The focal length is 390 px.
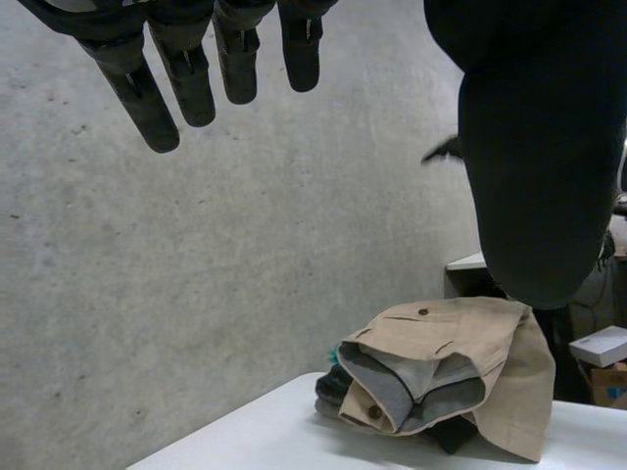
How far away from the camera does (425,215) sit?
165.4cm

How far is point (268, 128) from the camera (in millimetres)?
986

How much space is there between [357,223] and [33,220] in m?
0.871

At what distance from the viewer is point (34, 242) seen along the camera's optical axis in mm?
574

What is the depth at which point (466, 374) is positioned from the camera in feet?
1.606

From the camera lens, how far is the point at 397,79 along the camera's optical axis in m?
1.589

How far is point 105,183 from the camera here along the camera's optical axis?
0.663 metres

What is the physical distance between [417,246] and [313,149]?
67.9cm

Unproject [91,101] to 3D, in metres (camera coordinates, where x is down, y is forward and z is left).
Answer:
(-0.238, 0.660, 0.386)

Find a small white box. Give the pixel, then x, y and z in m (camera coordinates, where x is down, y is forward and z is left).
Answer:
[600,345], at (0.436, 1.554, -1.164)

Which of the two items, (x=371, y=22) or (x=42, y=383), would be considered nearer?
(x=42, y=383)

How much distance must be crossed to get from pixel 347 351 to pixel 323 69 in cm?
94.9

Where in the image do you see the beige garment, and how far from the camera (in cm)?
(441, 367), 51.0 cm

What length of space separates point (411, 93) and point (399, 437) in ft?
4.848

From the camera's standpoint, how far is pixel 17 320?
54.7cm

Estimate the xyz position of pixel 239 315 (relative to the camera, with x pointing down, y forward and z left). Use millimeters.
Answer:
(171, 848, 165)

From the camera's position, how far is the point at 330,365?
3.496 feet

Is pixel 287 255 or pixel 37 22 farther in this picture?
pixel 287 255
